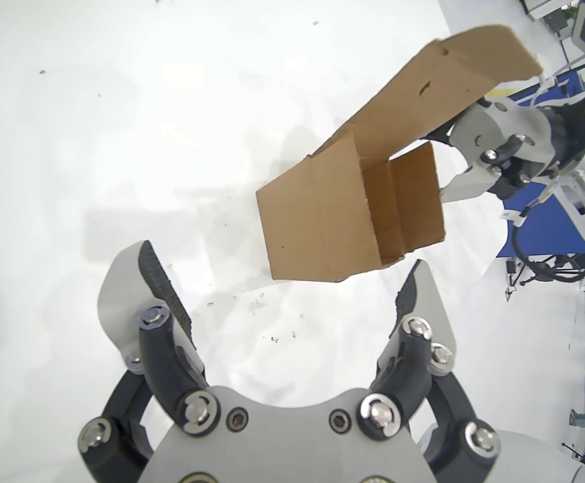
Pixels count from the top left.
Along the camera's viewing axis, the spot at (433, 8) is 48 centimeters out.
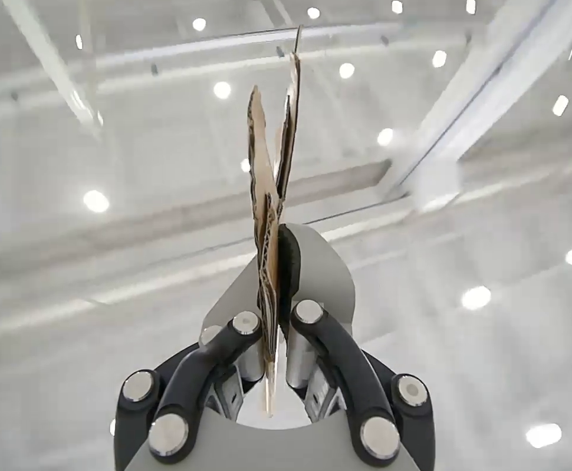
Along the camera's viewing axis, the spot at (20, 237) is 315 centimeters out.
